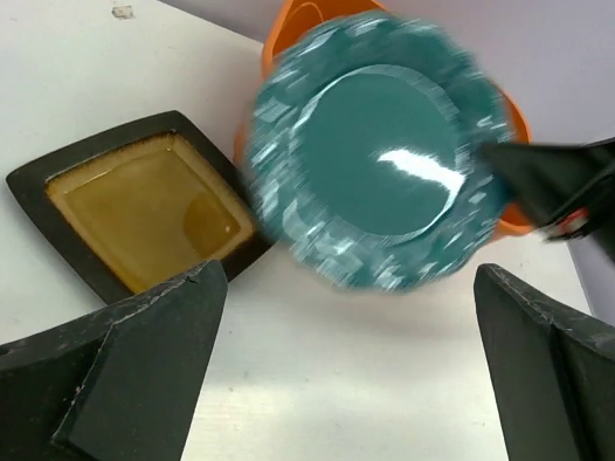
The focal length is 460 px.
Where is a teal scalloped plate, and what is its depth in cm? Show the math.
Location: (374, 114)
Endpoints: (276, 65), (483, 242)
Span in the image = sqrt((483 - 276)**2 + (242 - 65)**2) = 272 px
Real span ~ 20.0 cm
Depth = focal length * real span / span in the image = 460 * 20.0 / 272 = 33.8 cm
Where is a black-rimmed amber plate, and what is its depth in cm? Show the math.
Location: (140, 201)
Endpoints: (60, 252), (236, 172)
Span in the image = sqrt((236 - 60)**2 + (252 - 172)**2) = 193 px
Real span ~ 19.3 cm
Depth = focal length * real span / span in the image = 460 * 19.3 / 193 = 46.0 cm
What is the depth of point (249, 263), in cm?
48.2
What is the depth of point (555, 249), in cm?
86.4
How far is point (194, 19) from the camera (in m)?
0.64
